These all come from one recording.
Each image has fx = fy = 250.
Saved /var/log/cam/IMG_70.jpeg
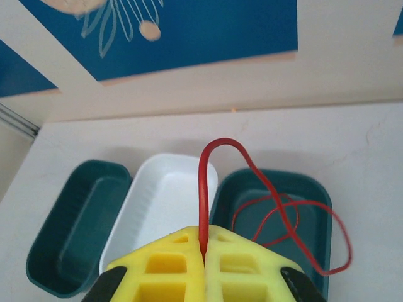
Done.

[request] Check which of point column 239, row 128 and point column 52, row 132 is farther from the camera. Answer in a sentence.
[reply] That's point column 52, row 132.
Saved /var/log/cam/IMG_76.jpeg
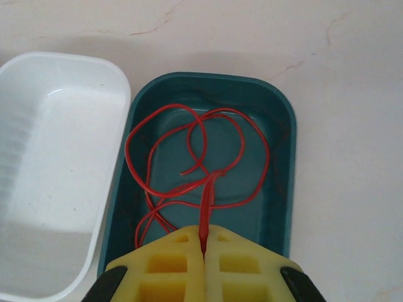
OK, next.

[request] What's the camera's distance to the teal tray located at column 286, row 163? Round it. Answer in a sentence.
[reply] I'd say 23 centimetres.
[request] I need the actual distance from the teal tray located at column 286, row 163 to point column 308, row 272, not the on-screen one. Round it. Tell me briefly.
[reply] Somewhere around 13 centimetres.
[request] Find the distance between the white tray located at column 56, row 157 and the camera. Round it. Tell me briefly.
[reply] 31 centimetres or so.
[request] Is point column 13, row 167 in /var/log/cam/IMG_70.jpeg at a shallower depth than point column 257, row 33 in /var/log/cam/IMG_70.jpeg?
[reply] No
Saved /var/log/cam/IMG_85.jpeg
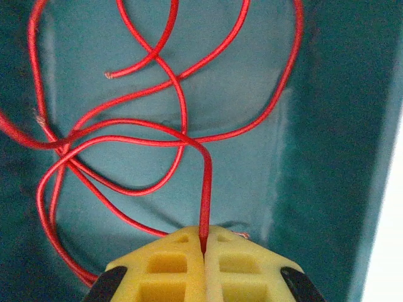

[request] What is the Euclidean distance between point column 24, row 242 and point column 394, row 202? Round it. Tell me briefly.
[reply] Looks like 22 centimetres.
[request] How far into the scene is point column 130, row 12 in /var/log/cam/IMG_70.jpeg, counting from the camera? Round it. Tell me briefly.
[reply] Roughly 38 centimetres.
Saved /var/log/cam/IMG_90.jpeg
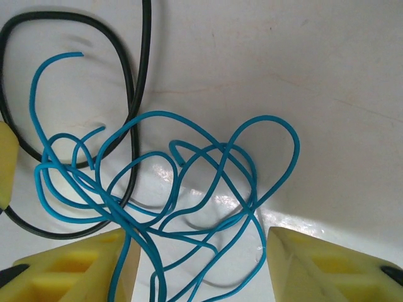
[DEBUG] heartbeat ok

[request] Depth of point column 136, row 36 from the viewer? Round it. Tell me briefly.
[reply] About 10 centimetres from the camera.
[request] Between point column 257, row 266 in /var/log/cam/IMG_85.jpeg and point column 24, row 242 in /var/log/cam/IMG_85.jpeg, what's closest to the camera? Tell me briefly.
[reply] Point column 257, row 266 in /var/log/cam/IMG_85.jpeg, I think.
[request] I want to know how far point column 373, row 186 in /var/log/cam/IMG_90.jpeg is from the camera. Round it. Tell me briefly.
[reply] 9 centimetres or so.
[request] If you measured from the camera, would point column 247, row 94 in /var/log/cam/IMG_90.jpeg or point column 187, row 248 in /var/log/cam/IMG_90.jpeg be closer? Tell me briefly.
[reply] Point column 247, row 94 in /var/log/cam/IMG_90.jpeg, it seems.
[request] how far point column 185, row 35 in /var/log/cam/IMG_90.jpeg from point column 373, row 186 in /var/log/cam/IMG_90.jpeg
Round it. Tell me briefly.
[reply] Straight line: 9 centimetres.
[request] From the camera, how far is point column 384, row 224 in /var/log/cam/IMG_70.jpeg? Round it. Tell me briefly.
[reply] Roughly 35 centimetres.
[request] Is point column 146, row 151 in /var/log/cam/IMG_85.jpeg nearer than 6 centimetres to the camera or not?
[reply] No
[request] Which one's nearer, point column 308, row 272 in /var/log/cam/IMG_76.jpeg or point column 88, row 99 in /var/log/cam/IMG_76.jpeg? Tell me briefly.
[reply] Closer: point column 308, row 272 in /var/log/cam/IMG_76.jpeg
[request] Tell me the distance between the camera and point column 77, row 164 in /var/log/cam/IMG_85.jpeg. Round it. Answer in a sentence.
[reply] Point column 77, row 164 in /var/log/cam/IMG_85.jpeg sits about 14 centimetres away.
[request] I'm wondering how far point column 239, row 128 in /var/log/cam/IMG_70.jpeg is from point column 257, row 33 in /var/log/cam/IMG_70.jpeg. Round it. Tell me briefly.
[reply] Looks like 19 centimetres.
